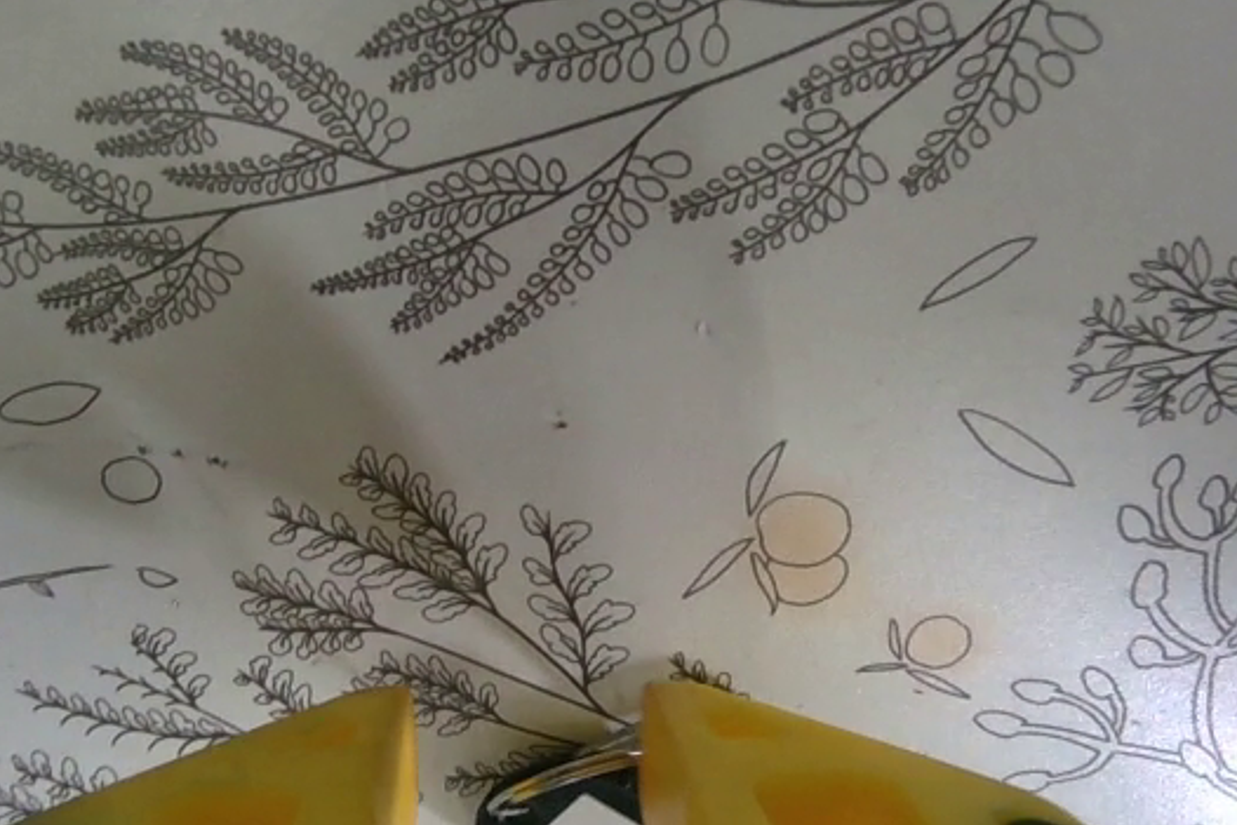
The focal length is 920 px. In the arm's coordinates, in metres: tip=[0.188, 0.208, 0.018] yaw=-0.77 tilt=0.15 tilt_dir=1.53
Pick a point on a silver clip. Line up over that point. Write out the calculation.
Silver clip: at (619, 753)
Spot straight below the gripper: (537, 682)
Offset right in the picture ≈ 0.009 m
Offset up in the picture ≈ -0.009 m
Picture right, in the arm's axes = (cos(yaw), sin(yaw)) = (cos(-0.77), sin(-0.77)) = (0.718, -0.696)
Picture up, in the arm's axes = (-sin(yaw), cos(yaw)) = (0.696, 0.718)
Move = offset right · picture right + offset up · picture up = 0.009 · (0.718, -0.696) + (-0.009) · (0.696, 0.718) = (0.000, -0.013) m
New position = tip + move = (0.188, 0.208) + (0.000, -0.013) = (0.188, 0.195) m
Length of the move = √(0.000² + (-0.013)²) = 0.013 m
Lined up to begin with (within 0.02 m)? 0.013 < 0.02, so yes
